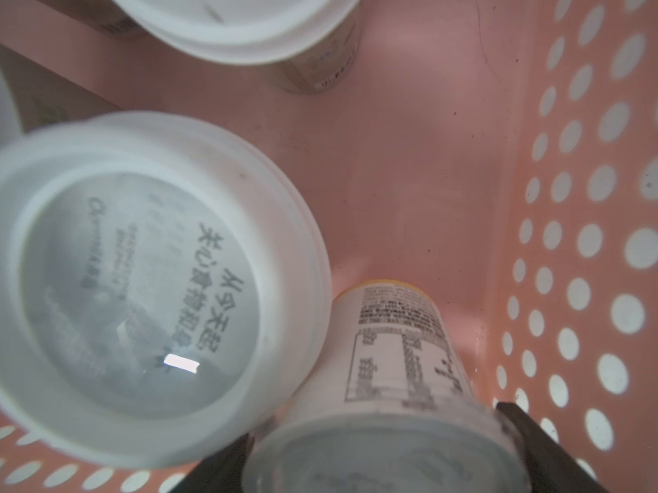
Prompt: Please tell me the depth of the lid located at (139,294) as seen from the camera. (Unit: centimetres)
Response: About 6.7 centimetres.

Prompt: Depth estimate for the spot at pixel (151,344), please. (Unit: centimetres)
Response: About 6.9 centimetres.

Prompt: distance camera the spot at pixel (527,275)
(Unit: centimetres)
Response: About 10.2 centimetres.

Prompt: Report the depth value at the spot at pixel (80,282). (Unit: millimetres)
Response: About 68 millimetres.

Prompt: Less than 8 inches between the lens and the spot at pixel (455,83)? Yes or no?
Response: Yes.

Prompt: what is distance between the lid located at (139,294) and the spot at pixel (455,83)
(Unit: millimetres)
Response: About 134 millimetres.

